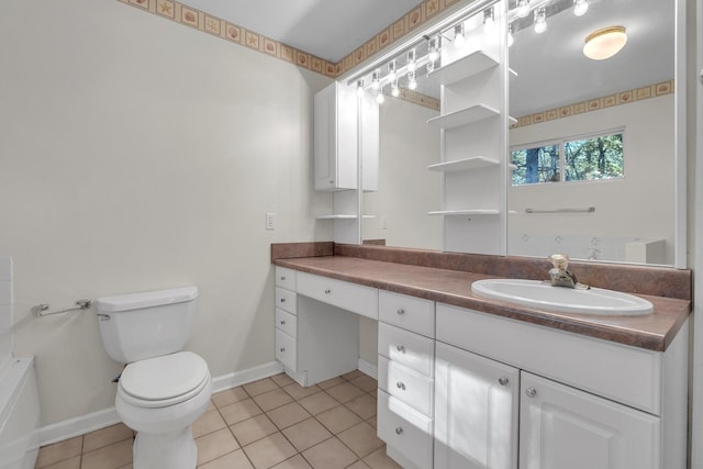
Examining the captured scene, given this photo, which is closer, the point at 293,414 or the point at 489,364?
the point at 489,364

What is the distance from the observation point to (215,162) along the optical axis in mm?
2059

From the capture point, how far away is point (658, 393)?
2.45ft

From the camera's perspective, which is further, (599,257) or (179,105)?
(179,105)

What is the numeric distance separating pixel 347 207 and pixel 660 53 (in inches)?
70.9

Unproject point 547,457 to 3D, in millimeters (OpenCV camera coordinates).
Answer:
(566, 644, 931)

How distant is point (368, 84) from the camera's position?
2318 millimetres

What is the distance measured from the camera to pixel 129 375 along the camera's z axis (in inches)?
55.9

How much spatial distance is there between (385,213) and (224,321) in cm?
130

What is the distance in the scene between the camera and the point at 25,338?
1.55m

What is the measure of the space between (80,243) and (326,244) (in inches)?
59.5

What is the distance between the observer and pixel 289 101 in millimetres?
2369

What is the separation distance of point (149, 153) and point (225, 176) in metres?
0.43

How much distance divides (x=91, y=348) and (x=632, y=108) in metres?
2.67

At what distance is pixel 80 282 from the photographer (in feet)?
5.46

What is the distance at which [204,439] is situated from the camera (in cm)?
162

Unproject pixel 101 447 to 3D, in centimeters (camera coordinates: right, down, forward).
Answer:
(-122, 104, 158)

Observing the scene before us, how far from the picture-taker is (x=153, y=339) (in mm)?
1656

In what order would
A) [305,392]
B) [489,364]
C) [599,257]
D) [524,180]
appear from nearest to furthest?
[489,364] → [599,257] → [524,180] → [305,392]

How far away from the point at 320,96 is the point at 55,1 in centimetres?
149

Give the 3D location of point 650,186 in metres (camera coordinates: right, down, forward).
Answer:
(1.06, -0.17, 1.14)

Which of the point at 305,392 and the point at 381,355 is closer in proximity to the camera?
the point at 381,355

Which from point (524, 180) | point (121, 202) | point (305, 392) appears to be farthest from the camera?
point (305, 392)
